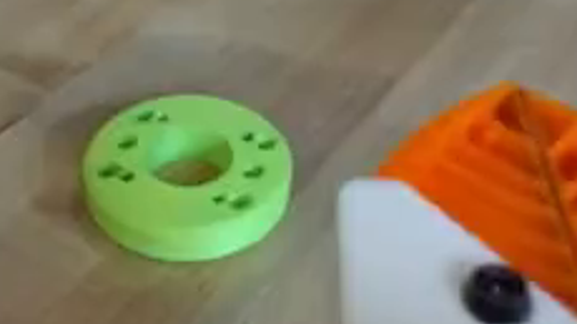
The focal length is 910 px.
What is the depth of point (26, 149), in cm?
42.5
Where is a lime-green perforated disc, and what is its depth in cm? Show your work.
Position in the image: (189, 159)
Edges: (84, 178), (289, 178)
Size in the image = 289 - 84 = 205 px
Real size ≈ 8.7 cm
Distance from the camera = focal length * real size / size in the image = 910 * 8.7 / 205 = 38.6 cm
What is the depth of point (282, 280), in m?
0.371
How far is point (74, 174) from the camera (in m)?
0.414
